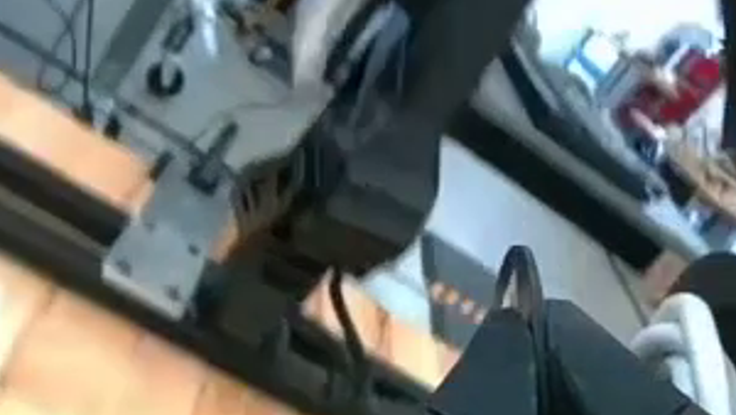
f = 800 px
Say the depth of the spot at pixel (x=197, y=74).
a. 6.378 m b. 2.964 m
b
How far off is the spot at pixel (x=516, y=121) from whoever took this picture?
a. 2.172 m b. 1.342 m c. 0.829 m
c
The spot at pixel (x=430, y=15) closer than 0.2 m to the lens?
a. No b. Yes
a
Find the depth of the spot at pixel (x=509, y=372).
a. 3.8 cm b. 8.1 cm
b
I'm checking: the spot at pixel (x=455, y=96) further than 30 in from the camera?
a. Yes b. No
b
